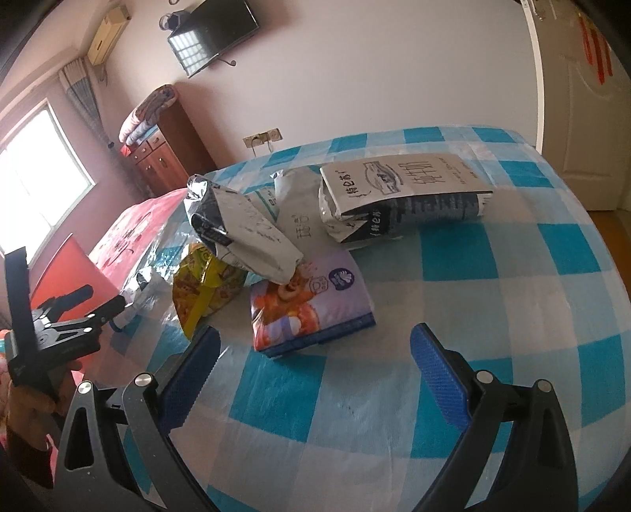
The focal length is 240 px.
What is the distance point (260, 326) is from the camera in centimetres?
14.2

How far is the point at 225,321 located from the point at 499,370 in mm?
200

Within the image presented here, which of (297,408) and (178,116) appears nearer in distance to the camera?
(297,408)

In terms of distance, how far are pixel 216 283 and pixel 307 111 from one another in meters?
1.507

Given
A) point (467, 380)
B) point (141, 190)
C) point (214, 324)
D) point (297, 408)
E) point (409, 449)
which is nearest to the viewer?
point (467, 380)

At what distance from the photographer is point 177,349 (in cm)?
18.1

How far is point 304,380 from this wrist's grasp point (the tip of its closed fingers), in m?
0.039

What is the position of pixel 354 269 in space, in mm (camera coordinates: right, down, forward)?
(23, 6, 149)

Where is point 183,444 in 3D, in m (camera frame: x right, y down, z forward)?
(-0.098, 0.135, 0.120)

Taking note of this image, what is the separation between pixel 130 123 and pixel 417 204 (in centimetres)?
224.4

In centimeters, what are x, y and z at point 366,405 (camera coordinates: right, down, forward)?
(2.7, 8.0, 11.5)

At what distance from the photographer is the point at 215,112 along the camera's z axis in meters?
1.530

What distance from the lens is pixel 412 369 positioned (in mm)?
120

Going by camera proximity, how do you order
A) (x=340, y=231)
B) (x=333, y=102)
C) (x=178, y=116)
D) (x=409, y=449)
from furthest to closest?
(x=178, y=116), (x=333, y=102), (x=340, y=231), (x=409, y=449)

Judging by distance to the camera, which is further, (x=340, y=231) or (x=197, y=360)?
(x=340, y=231)

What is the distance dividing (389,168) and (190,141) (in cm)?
216.5

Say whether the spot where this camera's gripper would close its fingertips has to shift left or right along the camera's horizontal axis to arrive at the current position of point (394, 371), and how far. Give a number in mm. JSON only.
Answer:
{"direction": "right", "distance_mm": 43}

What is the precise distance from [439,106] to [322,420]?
4.665 ft

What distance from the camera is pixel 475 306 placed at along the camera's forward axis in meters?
0.130

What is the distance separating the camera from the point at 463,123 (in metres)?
0.996

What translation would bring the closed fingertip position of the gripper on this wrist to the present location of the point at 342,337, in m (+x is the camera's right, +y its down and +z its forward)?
(0.015, 0.012, 0.019)

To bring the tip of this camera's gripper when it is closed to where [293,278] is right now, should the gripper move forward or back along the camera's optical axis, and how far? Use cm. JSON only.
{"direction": "forward", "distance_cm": 2.9}

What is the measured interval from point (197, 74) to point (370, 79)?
1.287 metres

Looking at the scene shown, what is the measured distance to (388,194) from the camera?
0.151 m

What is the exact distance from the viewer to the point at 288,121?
143.4 cm

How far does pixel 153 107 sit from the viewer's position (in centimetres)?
129.6

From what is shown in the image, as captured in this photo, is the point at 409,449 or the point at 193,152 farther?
the point at 193,152
